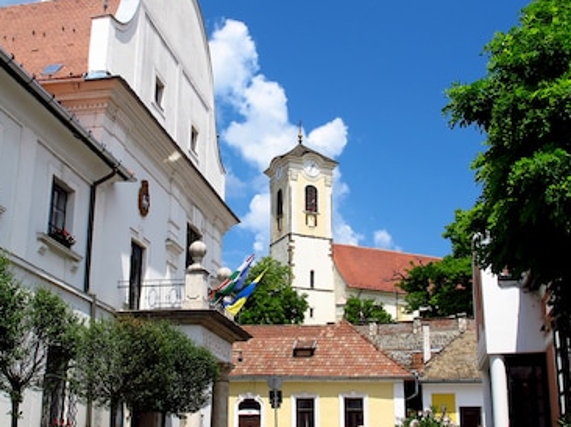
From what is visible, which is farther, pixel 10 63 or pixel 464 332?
pixel 464 332

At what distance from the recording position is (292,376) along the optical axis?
1481 inches

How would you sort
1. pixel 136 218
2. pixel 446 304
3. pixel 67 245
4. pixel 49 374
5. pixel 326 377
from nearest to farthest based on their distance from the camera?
pixel 49 374, pixel 67 245, pixel 136 218, pixel 326 377, pixel 446 304

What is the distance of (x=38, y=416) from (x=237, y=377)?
74.4ft

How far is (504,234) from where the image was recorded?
6418 mm

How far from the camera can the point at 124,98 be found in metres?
20.9

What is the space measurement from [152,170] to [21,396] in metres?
12.7

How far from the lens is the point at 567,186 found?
5.68 meters

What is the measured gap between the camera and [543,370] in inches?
759

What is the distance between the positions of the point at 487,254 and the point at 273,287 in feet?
201

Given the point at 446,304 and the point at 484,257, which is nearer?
the point at 484,257

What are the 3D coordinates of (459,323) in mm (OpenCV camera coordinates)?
(10329, 6559, 46799)

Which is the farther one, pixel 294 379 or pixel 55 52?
pixel 294 379

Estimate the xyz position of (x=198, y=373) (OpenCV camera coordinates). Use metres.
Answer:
(-1.99, 3.67, 17.79)

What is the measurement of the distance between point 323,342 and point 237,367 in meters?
4.57

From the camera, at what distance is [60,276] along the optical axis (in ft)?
58.9

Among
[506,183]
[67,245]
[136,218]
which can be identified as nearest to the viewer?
[506,183]

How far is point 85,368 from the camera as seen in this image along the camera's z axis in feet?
49.6

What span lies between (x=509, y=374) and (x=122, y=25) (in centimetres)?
1403

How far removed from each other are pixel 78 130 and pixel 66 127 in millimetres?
298

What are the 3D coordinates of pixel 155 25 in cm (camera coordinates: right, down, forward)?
(-407, -585, 2460)

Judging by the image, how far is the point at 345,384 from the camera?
37.3 metres

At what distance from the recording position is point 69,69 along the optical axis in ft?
70.2
